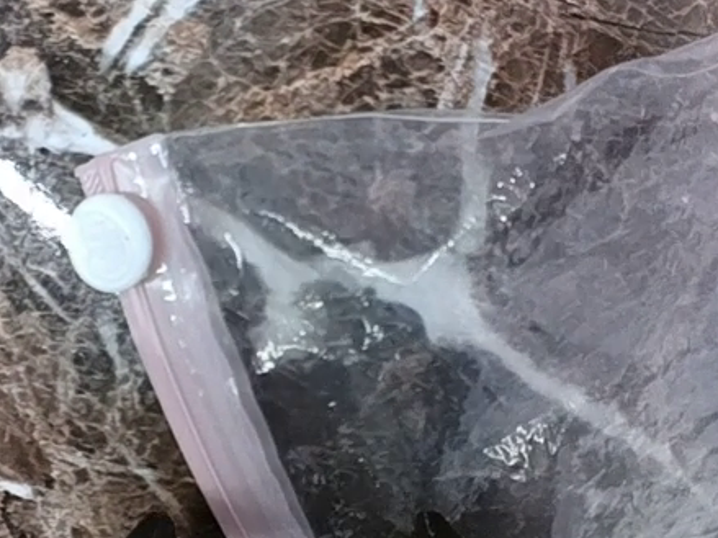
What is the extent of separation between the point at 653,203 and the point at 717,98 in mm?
26

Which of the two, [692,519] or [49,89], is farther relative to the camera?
[692,519]

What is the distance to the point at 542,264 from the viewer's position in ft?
0.308

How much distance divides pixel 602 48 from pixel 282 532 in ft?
0.349

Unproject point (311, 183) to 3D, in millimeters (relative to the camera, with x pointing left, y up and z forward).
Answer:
(8, 14, 90)

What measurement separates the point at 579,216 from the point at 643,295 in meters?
0.020

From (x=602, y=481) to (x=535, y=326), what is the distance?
38 mm

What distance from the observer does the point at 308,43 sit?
0.086 m

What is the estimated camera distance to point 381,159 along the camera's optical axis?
3.54 inches

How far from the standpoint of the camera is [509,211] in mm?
92

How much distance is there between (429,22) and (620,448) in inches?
3.45

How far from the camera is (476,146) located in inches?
3.56

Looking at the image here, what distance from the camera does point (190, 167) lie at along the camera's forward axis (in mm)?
88

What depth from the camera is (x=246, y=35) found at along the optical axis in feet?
0.281

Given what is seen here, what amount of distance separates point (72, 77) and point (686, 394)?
0.132 meters

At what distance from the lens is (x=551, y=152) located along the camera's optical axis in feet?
0.300

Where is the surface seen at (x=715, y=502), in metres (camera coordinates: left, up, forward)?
(-0.084, -0.054, 0.105)

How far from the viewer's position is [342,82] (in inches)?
3.45

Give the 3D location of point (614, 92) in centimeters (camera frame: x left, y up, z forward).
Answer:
(-4.6, 3.1, 9.0)
